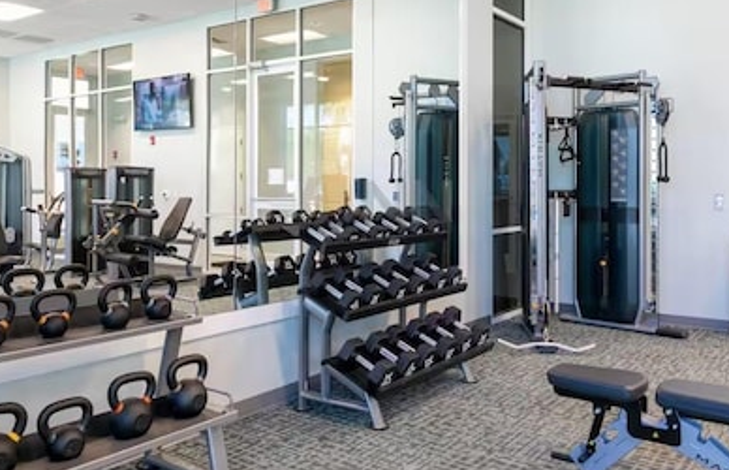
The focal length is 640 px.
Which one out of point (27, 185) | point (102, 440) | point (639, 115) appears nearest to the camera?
point (102, 440)

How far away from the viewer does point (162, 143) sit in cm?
384

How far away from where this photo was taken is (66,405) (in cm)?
236

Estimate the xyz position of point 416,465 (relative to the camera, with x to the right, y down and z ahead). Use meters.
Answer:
(0.25, 1.07, 3.05)

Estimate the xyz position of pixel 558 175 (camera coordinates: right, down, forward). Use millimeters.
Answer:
(1964, -599, 6318)

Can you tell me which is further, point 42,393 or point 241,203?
point 241,203

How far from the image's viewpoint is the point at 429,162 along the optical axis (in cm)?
529

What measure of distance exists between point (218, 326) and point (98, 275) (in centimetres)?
65

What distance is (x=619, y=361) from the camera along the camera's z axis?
4734mm

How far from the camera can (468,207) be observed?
542 centimetres

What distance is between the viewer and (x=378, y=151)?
16.4ft

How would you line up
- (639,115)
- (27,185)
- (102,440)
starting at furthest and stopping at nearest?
(639,115) > (27,185) > (102,440)

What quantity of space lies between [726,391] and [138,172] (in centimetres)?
311

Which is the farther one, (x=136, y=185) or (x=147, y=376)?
(x=136, y=185)

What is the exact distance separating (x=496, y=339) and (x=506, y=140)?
1886 mm

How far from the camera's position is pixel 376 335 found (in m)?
3.77

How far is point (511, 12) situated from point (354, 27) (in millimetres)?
2018

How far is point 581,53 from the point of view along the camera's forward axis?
20.3ft

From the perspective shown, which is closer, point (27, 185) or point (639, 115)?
point (27, 185)

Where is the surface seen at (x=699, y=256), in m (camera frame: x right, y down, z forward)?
(3.05, 0.20, 5.65)

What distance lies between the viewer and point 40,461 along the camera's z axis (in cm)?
238

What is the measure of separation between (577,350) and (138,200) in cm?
343

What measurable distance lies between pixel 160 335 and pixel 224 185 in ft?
3.85
